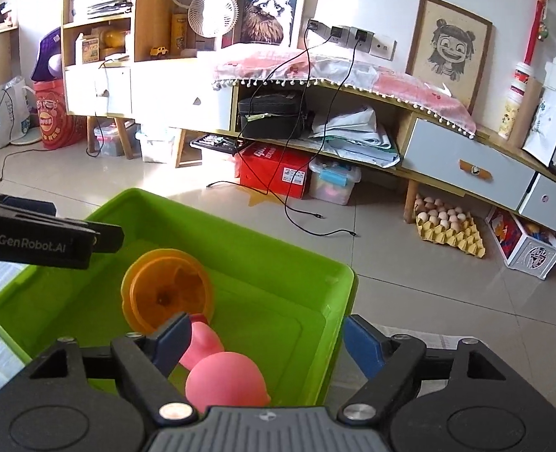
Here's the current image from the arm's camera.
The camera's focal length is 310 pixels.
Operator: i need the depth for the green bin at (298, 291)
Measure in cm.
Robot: Roughly 29.3 cm
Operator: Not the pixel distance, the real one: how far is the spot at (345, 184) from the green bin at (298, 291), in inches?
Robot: Roughly 31.1 in
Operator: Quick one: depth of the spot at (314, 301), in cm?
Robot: Roughly 29.2 cm
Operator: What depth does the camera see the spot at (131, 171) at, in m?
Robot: Roughly 1.106 m
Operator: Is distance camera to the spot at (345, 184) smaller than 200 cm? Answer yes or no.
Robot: Yes
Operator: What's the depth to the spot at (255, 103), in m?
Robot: Roughly 0.892 m
